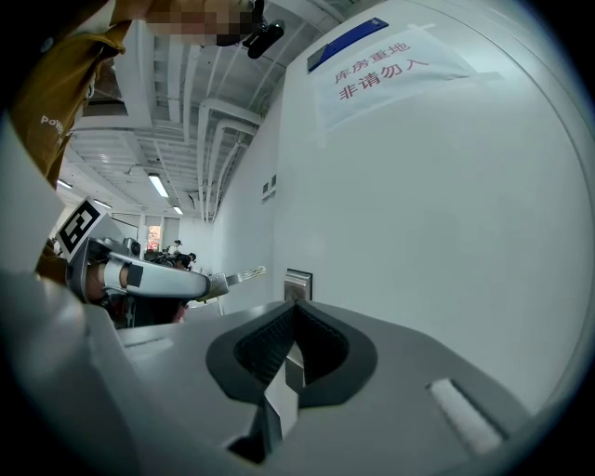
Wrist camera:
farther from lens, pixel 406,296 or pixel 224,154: Pixel 224,154.
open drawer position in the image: Not visible.
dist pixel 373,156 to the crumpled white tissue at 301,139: No crumpled white tissue in this image.
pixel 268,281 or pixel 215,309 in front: Pixel 268,281.
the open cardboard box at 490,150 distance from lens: No open cardboard box in view.
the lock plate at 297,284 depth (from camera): 26.4 cm.
